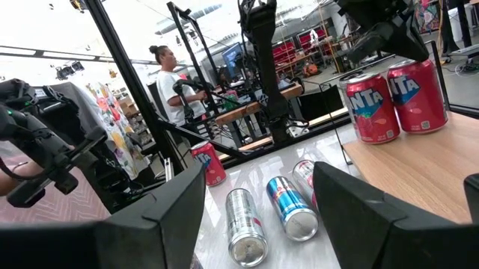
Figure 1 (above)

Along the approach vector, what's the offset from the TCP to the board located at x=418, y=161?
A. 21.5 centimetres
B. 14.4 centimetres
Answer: A. 21.5 centimetres
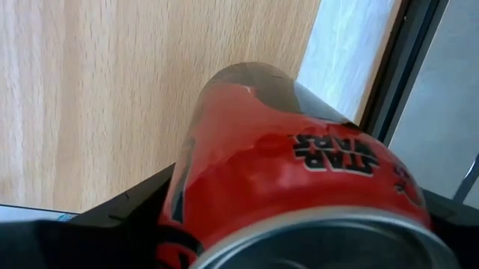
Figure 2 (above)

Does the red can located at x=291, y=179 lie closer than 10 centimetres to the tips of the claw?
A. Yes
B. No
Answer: A. Yes
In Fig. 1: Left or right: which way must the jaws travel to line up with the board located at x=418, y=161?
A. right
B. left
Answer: A. right
